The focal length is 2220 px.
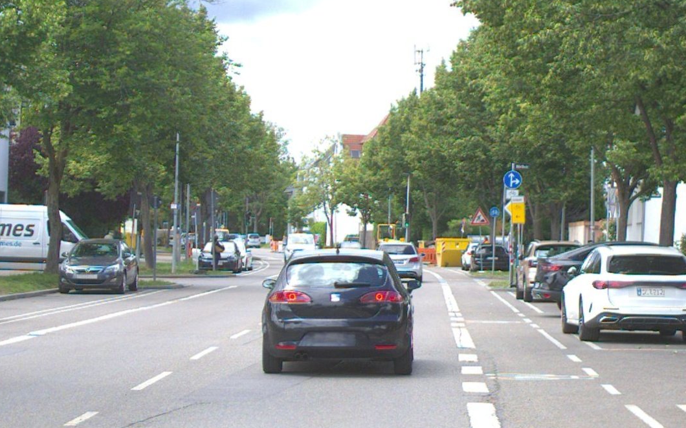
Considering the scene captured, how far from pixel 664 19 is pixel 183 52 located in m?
35.3

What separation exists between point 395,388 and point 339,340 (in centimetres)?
105

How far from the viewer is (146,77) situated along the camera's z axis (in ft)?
209

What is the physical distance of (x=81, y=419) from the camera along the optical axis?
62.3 ft

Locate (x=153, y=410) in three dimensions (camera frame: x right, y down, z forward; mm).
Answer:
(-1709, 1767, 19942)

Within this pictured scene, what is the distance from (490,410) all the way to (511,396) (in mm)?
2326

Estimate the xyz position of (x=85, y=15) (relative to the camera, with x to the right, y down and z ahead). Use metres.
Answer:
(-6.59, -5.03, 56.69)

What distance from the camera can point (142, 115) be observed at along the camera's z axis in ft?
214

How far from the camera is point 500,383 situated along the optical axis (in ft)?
81.0

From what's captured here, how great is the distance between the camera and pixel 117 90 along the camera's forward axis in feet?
215

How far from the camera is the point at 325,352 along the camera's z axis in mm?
24437

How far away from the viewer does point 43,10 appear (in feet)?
180

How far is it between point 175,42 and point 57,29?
1501cm

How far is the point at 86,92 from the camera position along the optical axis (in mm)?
54919

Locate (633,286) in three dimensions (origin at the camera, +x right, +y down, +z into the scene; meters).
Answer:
(4.35, 1.07, 33.26)

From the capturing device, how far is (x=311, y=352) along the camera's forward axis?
2448 cm
